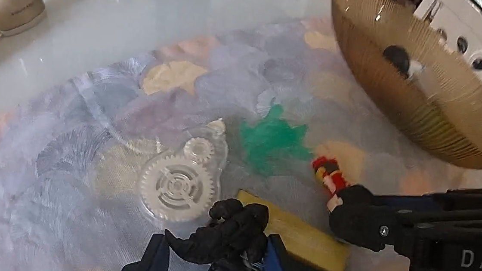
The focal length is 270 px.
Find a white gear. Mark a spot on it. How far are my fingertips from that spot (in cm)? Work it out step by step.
Where the fingertips would meet: pixel (213, 241), depth ≈ 13.1 cm
White gear: pixel (177, 189), depth ≈ 14.5 cm
Forward = object depth − fingertip depth = 14.5 − 13.1 = 1.4 cm
Right of the fingertips ≈ -2.0 cm
Down from the fingertips ≈ -2.6 cm
Total distance = √(forward² + right² + down²) = √(1.4² + (-2.0)² + (-2.6)²) = 3.6 cm
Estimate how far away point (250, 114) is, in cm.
19.3
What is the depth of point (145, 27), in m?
0.239
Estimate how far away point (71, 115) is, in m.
0.172
